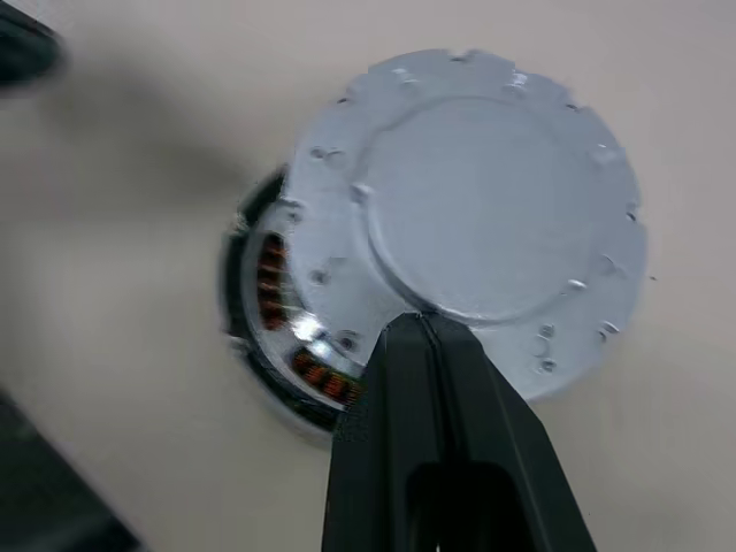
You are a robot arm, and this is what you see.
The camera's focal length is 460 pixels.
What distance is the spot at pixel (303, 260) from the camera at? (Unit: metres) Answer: 0.098 m
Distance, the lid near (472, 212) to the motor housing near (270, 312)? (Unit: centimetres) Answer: 5.2 cm
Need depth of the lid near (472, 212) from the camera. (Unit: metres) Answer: 0.101 m
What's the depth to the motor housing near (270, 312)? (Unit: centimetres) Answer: 10.8 cm
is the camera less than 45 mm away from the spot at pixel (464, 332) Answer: no
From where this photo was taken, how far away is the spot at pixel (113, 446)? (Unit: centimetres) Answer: 12.1 cm
